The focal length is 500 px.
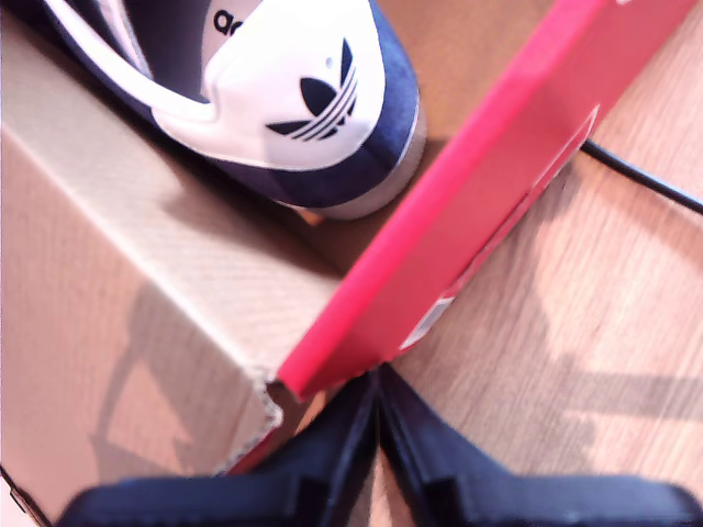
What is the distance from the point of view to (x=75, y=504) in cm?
5.6

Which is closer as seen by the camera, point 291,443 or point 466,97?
point 291,443

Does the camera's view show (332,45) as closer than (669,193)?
Yes

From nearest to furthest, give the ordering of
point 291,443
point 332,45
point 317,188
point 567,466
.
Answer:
point 291,443 → point 332,45 → point 317,188 → point 567,466

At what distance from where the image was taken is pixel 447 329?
190 millimetres

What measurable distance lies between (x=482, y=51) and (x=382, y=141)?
0.266ft

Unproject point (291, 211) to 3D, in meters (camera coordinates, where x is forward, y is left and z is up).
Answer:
(0.213, 0.031, 0.027)

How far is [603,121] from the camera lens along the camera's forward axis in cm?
17.9

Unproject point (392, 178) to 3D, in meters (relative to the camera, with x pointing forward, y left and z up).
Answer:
(0.167, -0.010, 0.032)

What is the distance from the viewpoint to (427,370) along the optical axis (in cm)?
19.1

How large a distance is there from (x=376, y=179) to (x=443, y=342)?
0.07m

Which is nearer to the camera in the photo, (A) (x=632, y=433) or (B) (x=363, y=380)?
(B) (x=363, y=380)

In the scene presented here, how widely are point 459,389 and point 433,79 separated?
0.12m

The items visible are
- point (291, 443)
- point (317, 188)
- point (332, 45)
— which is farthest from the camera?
point (317, 188)

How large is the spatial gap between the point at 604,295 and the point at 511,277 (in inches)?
1.25

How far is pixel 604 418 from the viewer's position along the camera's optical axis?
0.560 ft

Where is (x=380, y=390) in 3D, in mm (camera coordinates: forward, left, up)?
(114, -4, -27)

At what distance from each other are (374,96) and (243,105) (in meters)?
0.04

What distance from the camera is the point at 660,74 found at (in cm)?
17.4

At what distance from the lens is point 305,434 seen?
0.305 feet

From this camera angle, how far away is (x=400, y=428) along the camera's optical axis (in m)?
0.10

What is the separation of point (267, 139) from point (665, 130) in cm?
13.9

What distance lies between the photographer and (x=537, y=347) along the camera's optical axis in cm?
17.9
